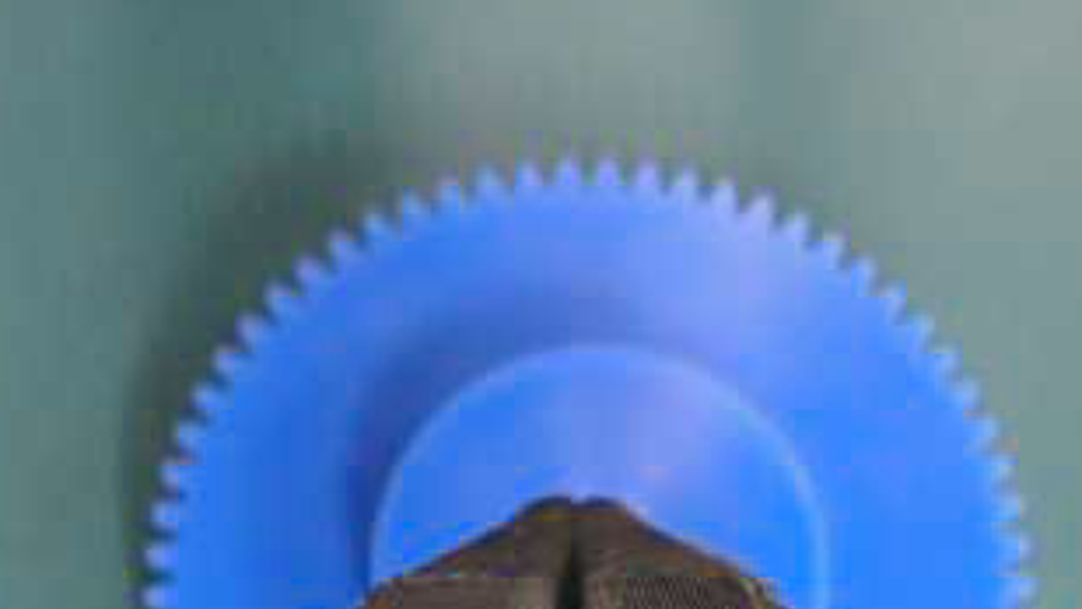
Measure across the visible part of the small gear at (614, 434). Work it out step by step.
Actual span ≈ 10.0 cm
Edges: (181, 423), (996, 444)
Span in pixels = √((996 - 181)² + (444 - 423)²) = 815 px
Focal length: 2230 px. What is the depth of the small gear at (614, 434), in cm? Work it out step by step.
Distance from the camera = focal length · actual span / span in pixels = 2230 · 10.0 / 815 = 27.4 cm
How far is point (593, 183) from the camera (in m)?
0.28
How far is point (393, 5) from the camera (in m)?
0.29
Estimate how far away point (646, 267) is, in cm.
27.2
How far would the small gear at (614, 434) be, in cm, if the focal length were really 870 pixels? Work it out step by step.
Distance from the camera = focal length · actual span / span in pixels = 870 · 10.0 / 815 = 10.7 cm
